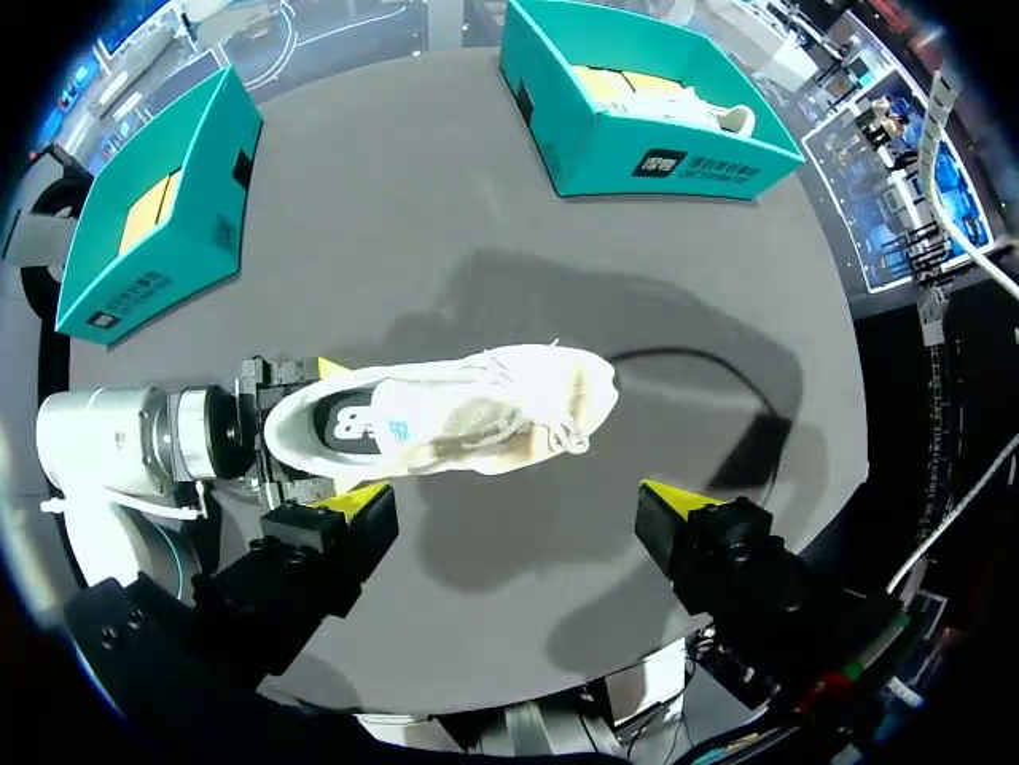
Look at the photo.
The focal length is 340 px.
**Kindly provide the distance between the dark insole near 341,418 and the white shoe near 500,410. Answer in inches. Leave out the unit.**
5.4

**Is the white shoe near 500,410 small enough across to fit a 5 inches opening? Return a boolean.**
True

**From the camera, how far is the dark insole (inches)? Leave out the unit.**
10.1

